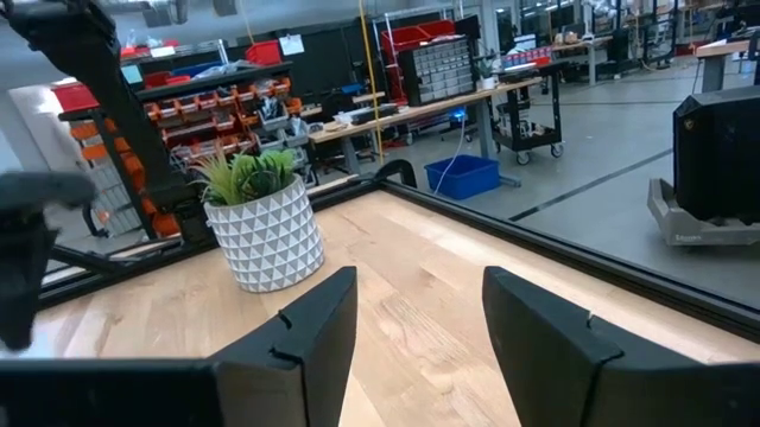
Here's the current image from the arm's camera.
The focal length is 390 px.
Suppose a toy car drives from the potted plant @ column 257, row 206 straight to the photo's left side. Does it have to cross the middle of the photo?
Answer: no
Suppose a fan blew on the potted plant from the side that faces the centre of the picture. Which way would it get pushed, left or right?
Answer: left
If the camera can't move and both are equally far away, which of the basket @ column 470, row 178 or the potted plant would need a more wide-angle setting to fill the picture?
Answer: the basket
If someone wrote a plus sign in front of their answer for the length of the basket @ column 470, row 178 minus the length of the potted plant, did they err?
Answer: no
